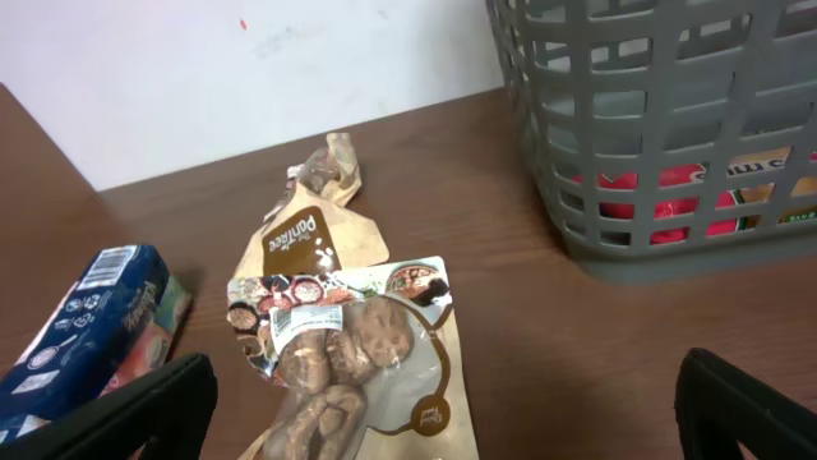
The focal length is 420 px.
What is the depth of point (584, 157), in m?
0.217
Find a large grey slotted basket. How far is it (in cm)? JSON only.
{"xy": [656, 84], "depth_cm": 17.3}
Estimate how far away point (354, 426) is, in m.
0.241
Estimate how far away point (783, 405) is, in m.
0.065
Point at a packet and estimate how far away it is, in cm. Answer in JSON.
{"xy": [359, 345], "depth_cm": 25.9}
